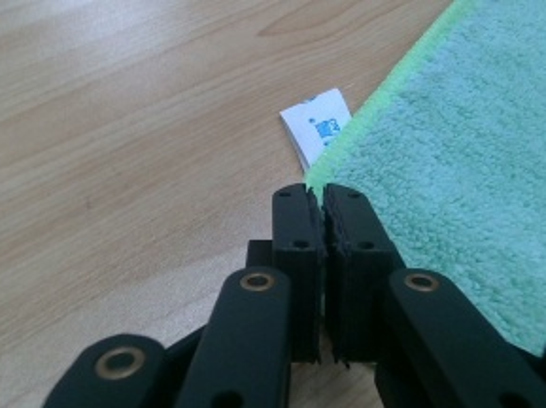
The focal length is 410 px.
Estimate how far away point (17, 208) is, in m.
0.110
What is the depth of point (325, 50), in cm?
14.8
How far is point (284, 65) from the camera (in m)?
0.143
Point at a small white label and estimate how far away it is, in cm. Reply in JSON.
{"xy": [314, 118], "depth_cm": 13.3}
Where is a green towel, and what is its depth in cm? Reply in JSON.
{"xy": [512, 146], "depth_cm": 12.4}
